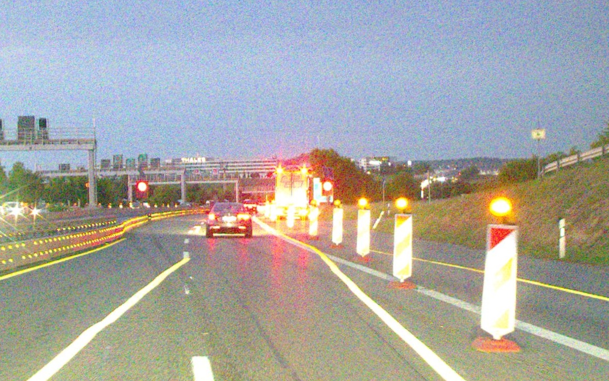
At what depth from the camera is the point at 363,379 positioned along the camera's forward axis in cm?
1491

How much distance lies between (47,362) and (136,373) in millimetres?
1330

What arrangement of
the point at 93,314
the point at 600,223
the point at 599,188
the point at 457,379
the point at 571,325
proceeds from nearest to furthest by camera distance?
the point at 457,379
the point at 571,325
the point at 93,314
the point at 600,223
the point at 599,188

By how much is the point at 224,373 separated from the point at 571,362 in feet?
11.5

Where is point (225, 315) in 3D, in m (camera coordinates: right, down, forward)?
(-1.00, 1.59, 22.97)

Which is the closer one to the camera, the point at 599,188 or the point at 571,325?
the point at 571,325

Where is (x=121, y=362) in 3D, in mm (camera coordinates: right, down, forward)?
(-1657, 1548, 16186)

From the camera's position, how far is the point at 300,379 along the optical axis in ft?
48.8

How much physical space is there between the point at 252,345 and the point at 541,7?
449 centimetres

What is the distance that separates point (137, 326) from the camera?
20.8m

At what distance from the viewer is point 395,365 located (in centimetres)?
1621

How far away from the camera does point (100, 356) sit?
16776 millimetres

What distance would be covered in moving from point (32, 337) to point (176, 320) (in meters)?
3.11

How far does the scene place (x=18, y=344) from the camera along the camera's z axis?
18179 mm

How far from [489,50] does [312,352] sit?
3525 mm

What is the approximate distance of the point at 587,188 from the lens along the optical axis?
62.6 m

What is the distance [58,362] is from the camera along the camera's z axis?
16218 millimetres

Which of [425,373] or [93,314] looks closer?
[425,373]

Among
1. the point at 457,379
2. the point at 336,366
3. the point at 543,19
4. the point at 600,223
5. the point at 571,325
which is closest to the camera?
the point at 457,379

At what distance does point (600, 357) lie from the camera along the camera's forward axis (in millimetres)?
17303

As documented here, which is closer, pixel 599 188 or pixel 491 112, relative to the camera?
pixel 491 112

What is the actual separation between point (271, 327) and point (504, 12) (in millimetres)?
4945

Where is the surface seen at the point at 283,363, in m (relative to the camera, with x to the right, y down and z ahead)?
(-0.19, 1.55, 16.17)
